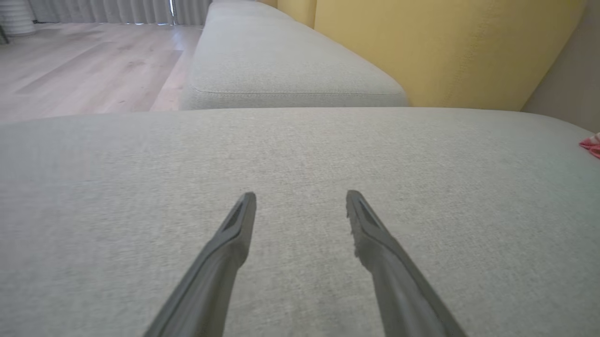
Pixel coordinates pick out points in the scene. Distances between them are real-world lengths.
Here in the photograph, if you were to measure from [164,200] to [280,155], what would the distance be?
10.3 cm

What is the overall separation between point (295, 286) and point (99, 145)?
0.235 metres

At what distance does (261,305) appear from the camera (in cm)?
12.0

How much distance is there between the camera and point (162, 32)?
2384 millimetres

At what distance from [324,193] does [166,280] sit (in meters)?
0.120

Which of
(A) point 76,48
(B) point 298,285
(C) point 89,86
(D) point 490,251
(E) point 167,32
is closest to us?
(B) point 298,285

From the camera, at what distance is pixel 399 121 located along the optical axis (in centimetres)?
31.1

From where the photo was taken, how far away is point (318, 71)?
21.08 inches

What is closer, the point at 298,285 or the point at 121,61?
the point at 298,285

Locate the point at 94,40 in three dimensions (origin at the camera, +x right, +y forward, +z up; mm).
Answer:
(-1844, 1953, 1250)

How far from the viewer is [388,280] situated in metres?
0.067

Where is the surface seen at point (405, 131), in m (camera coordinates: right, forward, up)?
(0.131, 0.283, 0.059)

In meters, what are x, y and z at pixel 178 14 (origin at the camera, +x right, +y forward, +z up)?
(-1.499, 2.753, 2.047)

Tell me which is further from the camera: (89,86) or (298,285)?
(89,86)

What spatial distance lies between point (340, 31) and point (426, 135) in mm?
951

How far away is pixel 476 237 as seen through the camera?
164mm

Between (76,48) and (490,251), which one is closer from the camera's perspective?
(490,251)

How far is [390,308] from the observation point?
0.214 feet

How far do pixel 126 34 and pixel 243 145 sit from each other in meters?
2.942

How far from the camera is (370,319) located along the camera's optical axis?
0.119 metres

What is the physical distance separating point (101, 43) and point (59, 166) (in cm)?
254.7

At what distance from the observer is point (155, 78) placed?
135.8 cm

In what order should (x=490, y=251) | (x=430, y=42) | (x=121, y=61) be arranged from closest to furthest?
(x=490, y=251)
(x=430, y=42)
(x=121, y=61)
